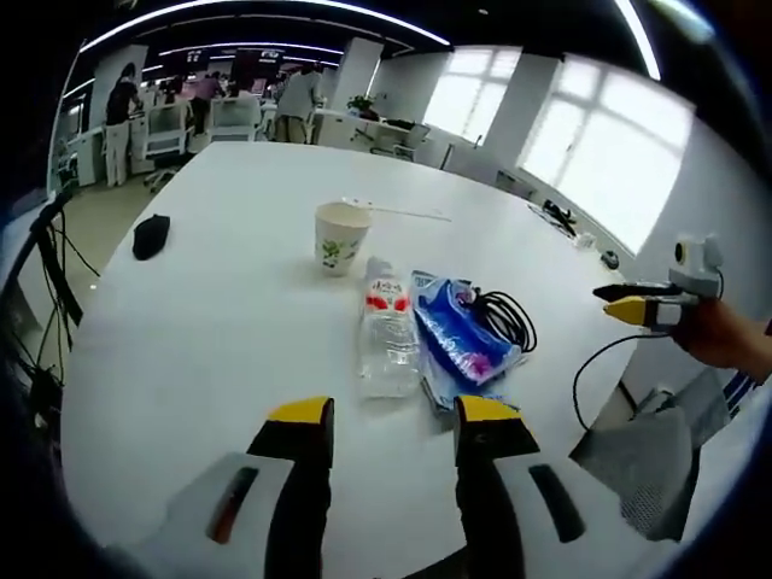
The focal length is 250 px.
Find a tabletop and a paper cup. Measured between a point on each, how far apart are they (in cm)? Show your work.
Tabletop: at (217, 349), depth ~ 20.2 cm
Paper cup: at (337, 237), depth ~ 29.5 cm
Offset in the image plane ~ 16.1 cm
Depth offset = 29.5 - 20.2 = 9.3 cm
Straight-line distance = sqrt(offset in the image plane**2 + depth offset**2) = sqrt(16.1**2 + 9.3**2) = 18.6 cm
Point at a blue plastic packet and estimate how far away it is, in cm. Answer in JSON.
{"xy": [458, 328], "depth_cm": 29.2}
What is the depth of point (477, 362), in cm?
26.0
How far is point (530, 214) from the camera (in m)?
1.18
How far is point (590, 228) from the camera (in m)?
1.83
